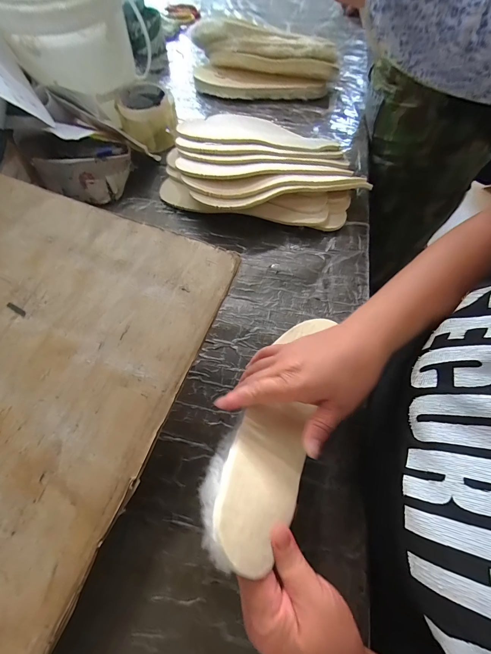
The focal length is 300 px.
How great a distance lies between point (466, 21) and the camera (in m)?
0.32

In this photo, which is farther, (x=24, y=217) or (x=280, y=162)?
(x=280, y=162)

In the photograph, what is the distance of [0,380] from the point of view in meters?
0.29

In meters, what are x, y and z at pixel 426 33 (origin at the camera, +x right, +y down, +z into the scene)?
(0.205, -0.333, 0.344)

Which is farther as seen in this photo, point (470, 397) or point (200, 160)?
point (200, 160)

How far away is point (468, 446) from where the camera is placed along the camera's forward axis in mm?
202

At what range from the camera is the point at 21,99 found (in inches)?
16.20

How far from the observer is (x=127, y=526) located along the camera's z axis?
30.5 centimetres

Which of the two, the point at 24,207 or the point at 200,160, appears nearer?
the point at 24,207

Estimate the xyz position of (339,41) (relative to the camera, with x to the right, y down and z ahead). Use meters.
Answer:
(0.228, -0.698, 0.741)

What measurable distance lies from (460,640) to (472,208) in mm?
1470

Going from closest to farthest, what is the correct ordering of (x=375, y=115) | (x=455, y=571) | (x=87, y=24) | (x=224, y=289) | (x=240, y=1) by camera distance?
1. (x=455, y=571)
2. (x=224, y=289)
3. (x=87, y=24)
4. (x=375, y=115)
5. (x=240, y=1)

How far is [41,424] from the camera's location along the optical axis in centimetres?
27.4

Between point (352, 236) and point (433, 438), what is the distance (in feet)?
1.10

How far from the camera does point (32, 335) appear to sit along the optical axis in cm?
30.6

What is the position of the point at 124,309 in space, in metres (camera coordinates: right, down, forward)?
(-0.123, -0.018, 0.308)

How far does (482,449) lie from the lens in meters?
0.20

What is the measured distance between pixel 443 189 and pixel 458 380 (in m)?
0.45

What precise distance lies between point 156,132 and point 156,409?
0.50 metres

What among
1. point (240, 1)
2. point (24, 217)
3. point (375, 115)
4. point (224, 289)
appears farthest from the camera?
point (240, 1)

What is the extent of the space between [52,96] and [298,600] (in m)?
0.69

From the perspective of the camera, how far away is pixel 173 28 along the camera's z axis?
0.72 metres

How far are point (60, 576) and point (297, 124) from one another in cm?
73.1
